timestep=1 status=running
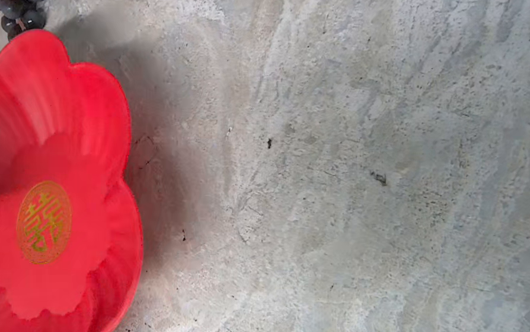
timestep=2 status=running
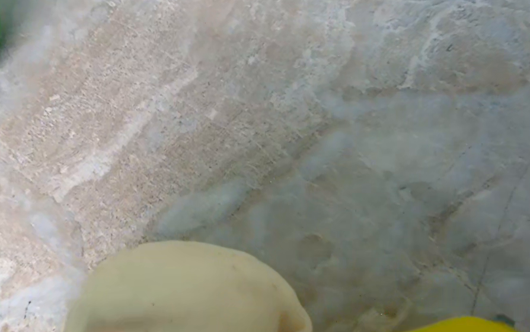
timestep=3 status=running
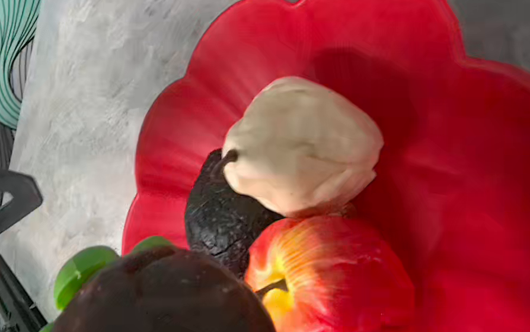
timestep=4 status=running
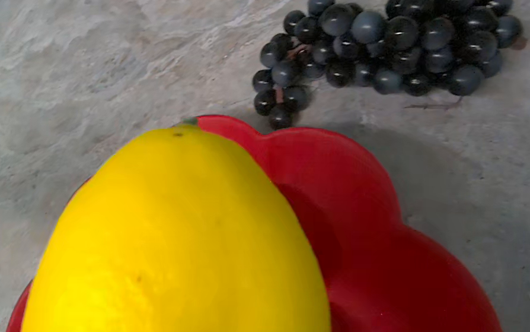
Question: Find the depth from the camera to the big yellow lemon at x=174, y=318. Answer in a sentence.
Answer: From the viewpoint of this photo, the big yellow lemon at x=174, y=318 is 7.3 centimeters away.

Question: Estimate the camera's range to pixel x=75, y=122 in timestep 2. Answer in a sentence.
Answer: Looking through the camera, pixel x=75, y=122 in timestep 2 is about 16.2 centimeters away.

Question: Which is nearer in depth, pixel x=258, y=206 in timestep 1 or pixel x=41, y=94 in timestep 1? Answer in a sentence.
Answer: Comparing how far pixel x=258, y=206 in timestep 1 and pixel x=41, y=94 in timestep 1 are from the camera, the nearer is pixel x=258, y=206 in timestep 1.

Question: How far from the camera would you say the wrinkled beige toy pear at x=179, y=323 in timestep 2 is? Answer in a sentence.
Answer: In camera coordinates, the wrinkled beige toy pear at x=179, y=323 in timestep 2 has a depth of 9.3 centimeters.

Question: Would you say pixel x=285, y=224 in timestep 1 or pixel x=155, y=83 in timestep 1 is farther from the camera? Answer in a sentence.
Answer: Of pixel x=285, y=224 in timestep 1 and pixel x=155, y=83 in timestep 1, the more remote from the camera is pixel x=155, y=83 in timestep 1.

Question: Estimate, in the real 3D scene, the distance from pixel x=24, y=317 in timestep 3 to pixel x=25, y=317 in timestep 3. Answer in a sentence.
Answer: The straight-line distance between pixel x=24, y=317 in timestep 3 and pixel x=25, y=317 in timestep 3 is 0.3 centimeters.

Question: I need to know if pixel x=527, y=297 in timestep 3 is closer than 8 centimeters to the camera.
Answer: no

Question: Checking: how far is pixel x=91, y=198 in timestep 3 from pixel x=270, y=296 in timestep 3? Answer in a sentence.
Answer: The distance from pixel x=91, y=198 in timestep 3 to pixel x=270, y=296 in timestep 3 is 29.5 centimeters.

